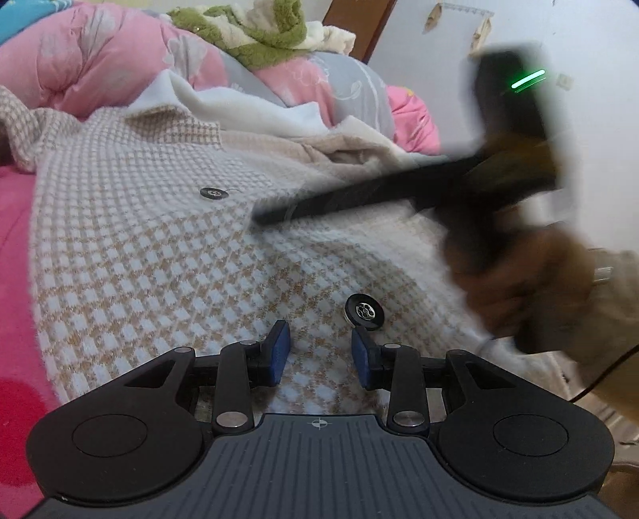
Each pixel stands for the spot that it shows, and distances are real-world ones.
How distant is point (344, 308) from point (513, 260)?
102 millimetres

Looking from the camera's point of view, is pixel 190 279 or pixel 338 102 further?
pixel 338 102

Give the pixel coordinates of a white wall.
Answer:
(578, 48)

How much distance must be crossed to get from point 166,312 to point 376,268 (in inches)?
6.27

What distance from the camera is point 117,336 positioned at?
10.3cm

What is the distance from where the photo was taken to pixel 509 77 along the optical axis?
96mm

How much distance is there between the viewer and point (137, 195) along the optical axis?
0.197m

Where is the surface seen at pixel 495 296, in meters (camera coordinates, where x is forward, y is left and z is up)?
(0.141, -0.094, -0.018)

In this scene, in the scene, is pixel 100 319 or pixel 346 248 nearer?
pixel 100 319

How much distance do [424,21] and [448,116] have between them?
79.5 cm

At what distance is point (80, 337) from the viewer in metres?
0.090

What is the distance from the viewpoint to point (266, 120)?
486 mm

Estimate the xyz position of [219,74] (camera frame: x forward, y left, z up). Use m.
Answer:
(0.441, 0.186, 0.345)

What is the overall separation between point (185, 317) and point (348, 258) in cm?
13.4

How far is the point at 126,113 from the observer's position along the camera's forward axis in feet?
1.050

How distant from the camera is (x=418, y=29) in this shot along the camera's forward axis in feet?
4.866

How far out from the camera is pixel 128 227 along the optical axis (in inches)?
6.29

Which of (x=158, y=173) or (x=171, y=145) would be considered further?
(x=171, y=145)
